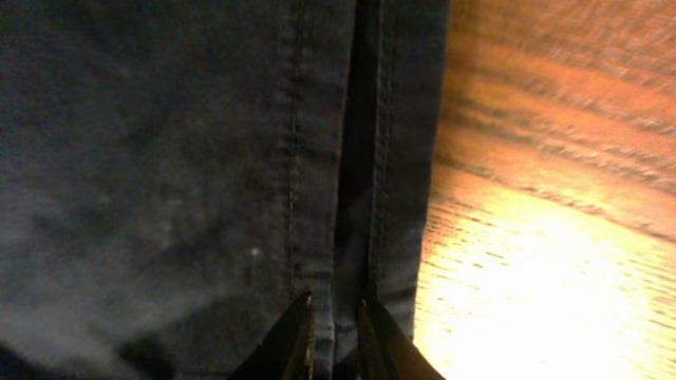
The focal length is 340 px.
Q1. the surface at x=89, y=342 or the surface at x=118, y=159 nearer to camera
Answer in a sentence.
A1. For the surface at x=89, y=342 versus the surface at x=118, y=159, closer to the camera is the surface at x=118, y=159.

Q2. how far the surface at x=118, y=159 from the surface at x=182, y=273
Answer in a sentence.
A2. The surface at x=118, y=159 and the surface at x=182, y=273 sit about 3.9 cm from each other.

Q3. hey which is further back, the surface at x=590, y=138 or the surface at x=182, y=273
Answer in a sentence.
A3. Ranking the surface at x=590, y=138 and the surface at x=182, y=273 by depth, the farther comes out as the surface at x=182, y=273.

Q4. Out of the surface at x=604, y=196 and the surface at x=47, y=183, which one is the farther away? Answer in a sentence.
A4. Seen from the camera, of the surface at x=604, y=196 and the surface at x=47, y=183 the further one is the surface at x=47, y=183.

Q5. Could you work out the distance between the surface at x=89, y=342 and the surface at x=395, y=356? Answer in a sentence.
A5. A string stretched from the surface at x=89, y=342 to the surface at x=395, y=356 would measure 12.2 cm.

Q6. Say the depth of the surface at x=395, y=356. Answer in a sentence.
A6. Relative to the camera, the surface at x=395, y=356 sits at a depth of 6.1 cm.

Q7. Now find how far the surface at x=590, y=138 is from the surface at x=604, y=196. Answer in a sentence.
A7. The 3D distance between the surface at x=604, y=196 and the surface at x=590, y=138 comes to 1.4 cm.

